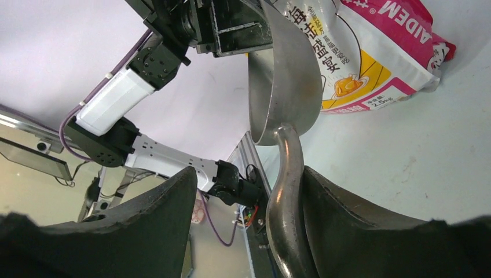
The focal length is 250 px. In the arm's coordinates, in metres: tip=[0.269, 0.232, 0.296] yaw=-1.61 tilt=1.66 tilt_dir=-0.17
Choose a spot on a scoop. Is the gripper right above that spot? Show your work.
Scoop: pixel (285, 82)
Spot straight below the gripper: (473, 274)
Gap right in the picture: about 0.049 m (measured in the arm's xy plane; from this camera angle, the point appears left of the landing spot)
Gap up in the picture: about 0.025 m
Picture right, in the arm's axes = (cos(yaw), sin(yaw)) = (cos(-1.61), sin(-1.61)) = (-0.039, -0.999)
Picture up, in the arm's axes = (-sin(yaw), cos(yaw)) = (0.999, -0.039)
Move = gap right * picture right + gap up * picture up = 0.049 * (-0.039, -0.999) + 0.025 * (0.999, -0.039) = (0.023, -0.050) m
Target = tip + move = (0.269, 0.232) + (0.023, -0.050) = (0.292, 0.182) m
Length of the move = sqrt(0.023^2 + (-0.050)^2) = 0.055 m
Lined up (within 0.02 m)? 0.055 >= 0.02, so no
